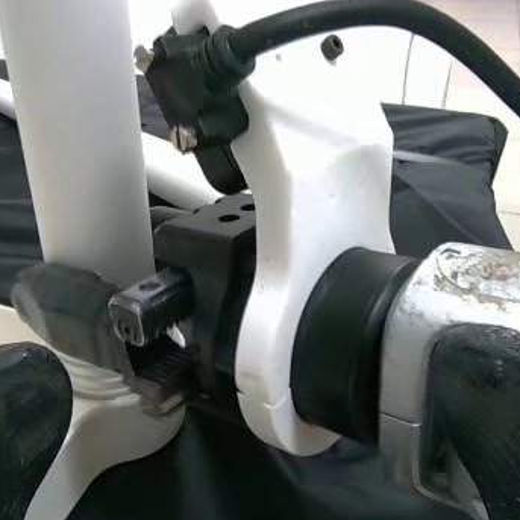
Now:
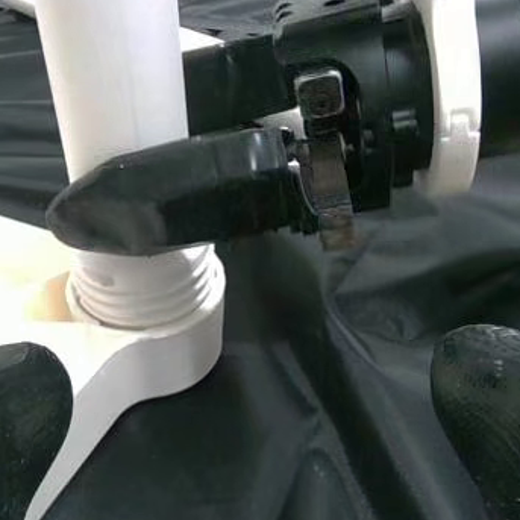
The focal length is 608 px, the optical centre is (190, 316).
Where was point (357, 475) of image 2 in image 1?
out of view
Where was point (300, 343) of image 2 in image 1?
[237, 457]
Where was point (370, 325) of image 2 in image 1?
hidden
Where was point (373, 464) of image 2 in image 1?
out of view
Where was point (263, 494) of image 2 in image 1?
out of view
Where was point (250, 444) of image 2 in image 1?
out of view
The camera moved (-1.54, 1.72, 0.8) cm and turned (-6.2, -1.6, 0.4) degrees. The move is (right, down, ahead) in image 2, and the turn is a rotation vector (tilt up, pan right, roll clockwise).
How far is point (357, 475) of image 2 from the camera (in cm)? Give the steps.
In image 1: out of view, so can't triangulate
Depth ≈ 17.0 cm
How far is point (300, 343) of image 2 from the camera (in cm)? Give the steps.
In image 1: (237, 457)
Lens distortion: small
Corrected for the turn = (237, 457) rotated by (6.2, 1.6, -0.4) degrees = (254, 389)
Shift in x = 254 - 300 = -46 px
Pixels from centre = 254 - 190 = 64 px
Depth = (focal length * move right - pixels from centre * move ahead) / shift = (608 * (-1.54) - 64 * 0.8) / (-46) = (-936.32 - 51.2) / (-46) = -987.52 / (-46) = 21.5 cm
